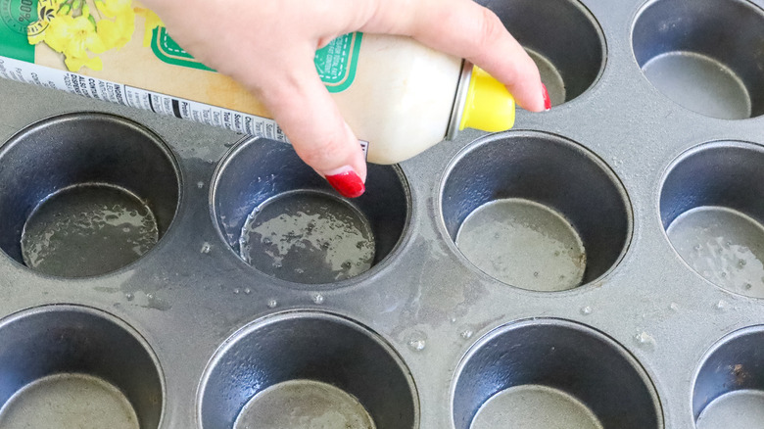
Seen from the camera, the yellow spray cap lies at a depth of 358 mm.
